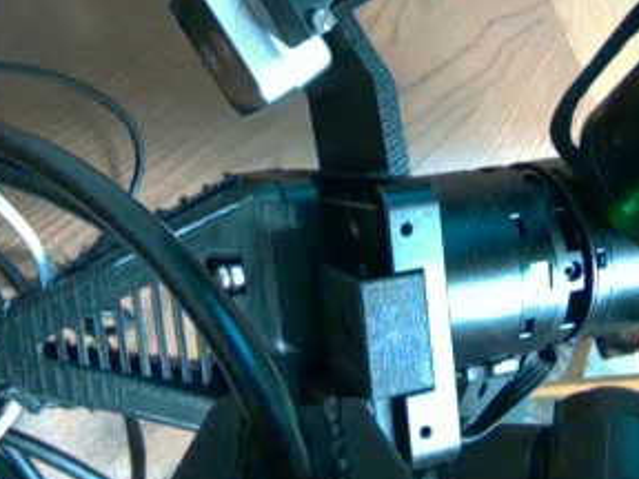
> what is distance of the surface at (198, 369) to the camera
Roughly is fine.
approx. 17 cm
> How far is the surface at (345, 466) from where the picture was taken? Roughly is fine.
approx. 8 cm
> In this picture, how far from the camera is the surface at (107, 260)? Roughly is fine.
approx. 17 cm
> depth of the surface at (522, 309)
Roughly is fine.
approx. 18 cm
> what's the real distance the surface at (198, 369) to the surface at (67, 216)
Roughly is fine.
approx. 18 cm
